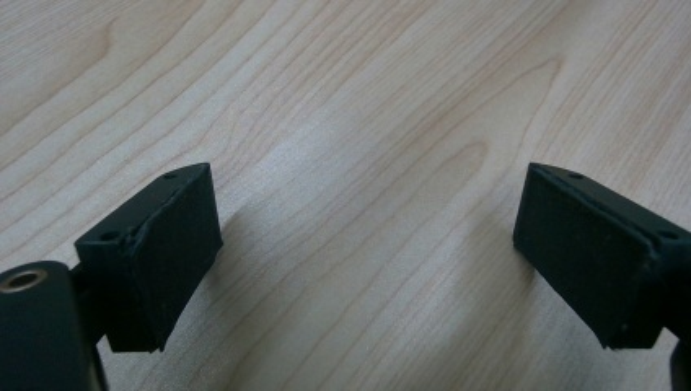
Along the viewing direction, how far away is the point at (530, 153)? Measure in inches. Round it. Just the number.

4

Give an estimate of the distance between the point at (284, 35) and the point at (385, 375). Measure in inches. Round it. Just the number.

5

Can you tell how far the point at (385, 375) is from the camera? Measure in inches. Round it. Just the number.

3

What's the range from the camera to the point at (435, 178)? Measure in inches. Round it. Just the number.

4

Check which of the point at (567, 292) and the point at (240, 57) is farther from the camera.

point at (240, 57)

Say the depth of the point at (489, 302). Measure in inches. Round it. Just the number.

4

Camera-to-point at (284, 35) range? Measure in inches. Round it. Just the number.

5

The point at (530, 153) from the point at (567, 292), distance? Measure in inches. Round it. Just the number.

2

